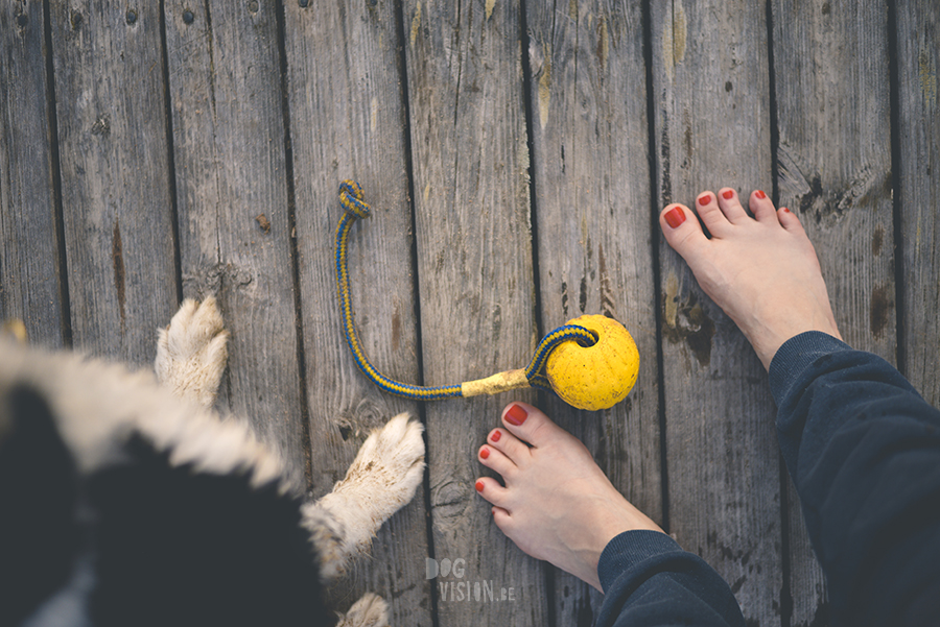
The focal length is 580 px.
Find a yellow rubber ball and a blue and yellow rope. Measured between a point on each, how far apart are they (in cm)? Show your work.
Yellow rubber ball: pixel (594, 365), depth ≈ 41.4 cm
Blue and yellow rope: pixel (441, 391), depth ≈ 45.7 cm
Gap in the image plane ≈ 11.4 cm
Depth gap = 45.7 − 41.4 = 4.3 cm
Straight-line distance = √(gap in the image plane² + depth gap²) = √(11.4² + 4.3²) = 12.2 cm
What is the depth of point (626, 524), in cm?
46.0
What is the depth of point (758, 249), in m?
0.48
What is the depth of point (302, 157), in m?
0.48
